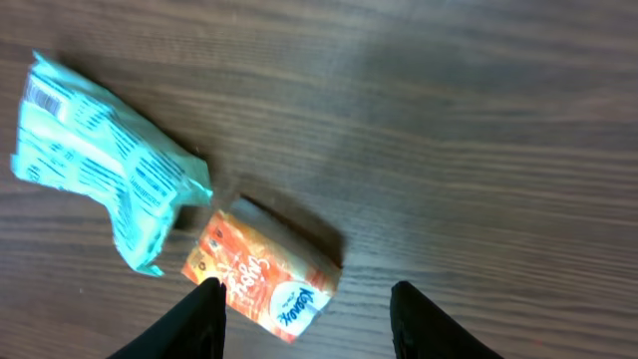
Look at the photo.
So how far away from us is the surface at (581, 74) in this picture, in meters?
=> about 0.135 meters
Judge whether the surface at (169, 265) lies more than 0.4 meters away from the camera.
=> no
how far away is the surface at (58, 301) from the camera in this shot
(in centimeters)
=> about 25.2 centimeters
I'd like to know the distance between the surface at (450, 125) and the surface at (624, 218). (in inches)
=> about 3.6 inches
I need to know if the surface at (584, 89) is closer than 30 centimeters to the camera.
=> yes
